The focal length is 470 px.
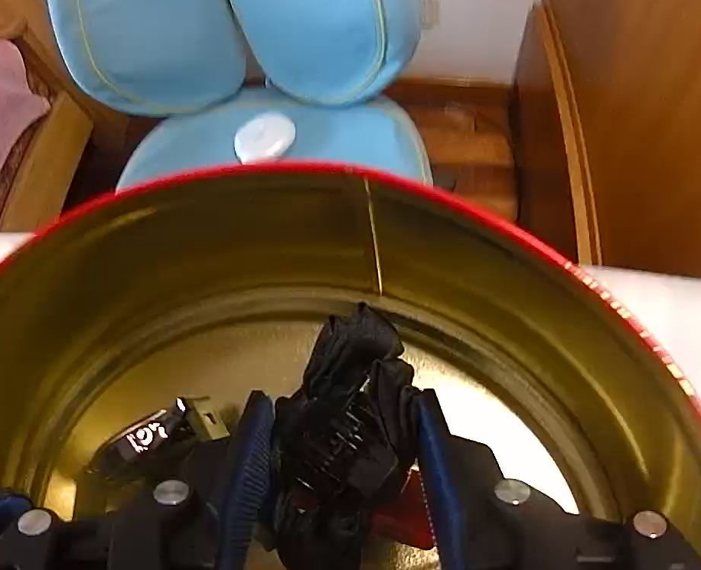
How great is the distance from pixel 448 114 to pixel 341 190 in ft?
3.575

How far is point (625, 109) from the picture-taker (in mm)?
455

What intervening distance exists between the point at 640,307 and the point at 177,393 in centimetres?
18.7

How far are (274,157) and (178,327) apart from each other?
460 mm

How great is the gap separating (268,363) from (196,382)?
29 millimetres

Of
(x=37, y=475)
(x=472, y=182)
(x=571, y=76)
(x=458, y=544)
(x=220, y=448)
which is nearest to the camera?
(x=458, y=544)

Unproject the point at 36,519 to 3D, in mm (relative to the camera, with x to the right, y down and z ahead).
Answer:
(-57, 43, 64)

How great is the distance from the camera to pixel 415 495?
130mm

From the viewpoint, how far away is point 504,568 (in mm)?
65

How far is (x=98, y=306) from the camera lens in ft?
0.469

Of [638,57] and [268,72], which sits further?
[268,72]

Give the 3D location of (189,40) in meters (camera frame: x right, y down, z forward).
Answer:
(-0.192, -0.294, 0.485)

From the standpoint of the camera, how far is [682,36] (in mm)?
304

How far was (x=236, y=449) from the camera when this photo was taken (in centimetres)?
9.3

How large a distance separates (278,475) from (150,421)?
4.5 cm

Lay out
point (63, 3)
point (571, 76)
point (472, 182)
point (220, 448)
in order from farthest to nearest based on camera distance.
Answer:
point (472, 182) → point (571, 76) → point (63, 3) → point (220, 448)

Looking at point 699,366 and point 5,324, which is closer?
point 5,324

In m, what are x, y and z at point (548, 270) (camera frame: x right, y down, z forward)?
(0.043, -0.003, 0.096)

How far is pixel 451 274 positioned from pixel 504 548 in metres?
0.077

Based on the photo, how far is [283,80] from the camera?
22.11 inches

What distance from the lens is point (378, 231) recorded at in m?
0.127

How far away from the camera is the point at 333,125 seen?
0.593m

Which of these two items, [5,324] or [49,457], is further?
[49,457]
